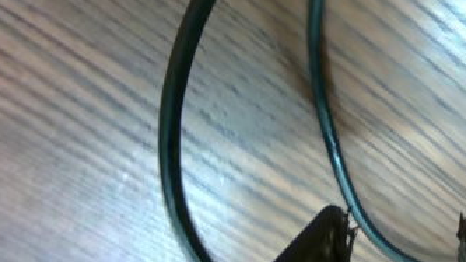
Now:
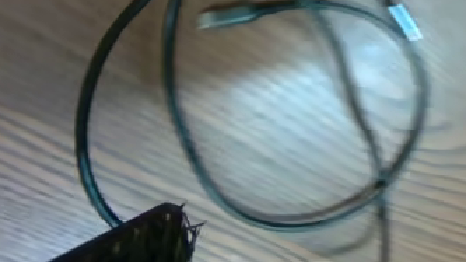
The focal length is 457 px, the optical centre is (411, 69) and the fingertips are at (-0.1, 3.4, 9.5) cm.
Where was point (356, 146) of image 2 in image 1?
out of view
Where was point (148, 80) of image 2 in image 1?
[284, 24]
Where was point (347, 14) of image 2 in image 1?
out of view
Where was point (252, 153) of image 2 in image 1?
[419, 158]
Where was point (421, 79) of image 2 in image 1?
out of view
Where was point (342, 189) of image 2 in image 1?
out of view
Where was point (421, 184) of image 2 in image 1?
out of view
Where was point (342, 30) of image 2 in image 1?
out of view
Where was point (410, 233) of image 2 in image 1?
out of view
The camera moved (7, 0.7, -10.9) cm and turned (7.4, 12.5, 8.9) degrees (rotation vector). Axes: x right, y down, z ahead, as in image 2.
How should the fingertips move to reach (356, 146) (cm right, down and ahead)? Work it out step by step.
In image 1: out of view, so can't triangulate
Estimated depth ≈ 29.7 cm
Right of the camera = (x − centre x) × depth / focal length = (356 − 411) × 29.7 / 457 = -3.6 cm
Down from the camera = (y − centre y) × depth / focal length = (146 − 69) × 29.7 / 457 = 5.0 cm
From the fingertips = (right, down, depth) − fingertips = (-3.6, 5.0, 29.7) − (-0.1, 3.4, 9.5) = (-3.5, 1.6, 20.2) cm
Is that point where the fingertips would close? no
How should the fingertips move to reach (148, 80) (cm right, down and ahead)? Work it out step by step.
In image 1: (284, 24)
Lens distortion: small
With the camera's turn undone = (284, 24) rotated by (-7.4, -12.5, -8.9) degrees = (167, 112)
Shift in y = 112 − 80 = 32 px
Pixels from centre = 112 − 69 = 43 px
Depth = (focal length × move down − pixels from centre × move ahead) / shift = (457 × 0.7 − 43 × (-10.9)) / 32 = (319.9 − (-468.7)) / 32 = 788.6 / 32 = 24.6 cm
Right of the camera ≈ -14.3 cm
Down from the camera ≈ 0.6 cm
From the fingertips = (right, down, depth) − fingertips = (-14.3, 0.6, 24.6) − (-0.1, 3.4, 9.5) = (-14.2, -2.8, 15.1) cm
Is that point where the fingertips would close? no
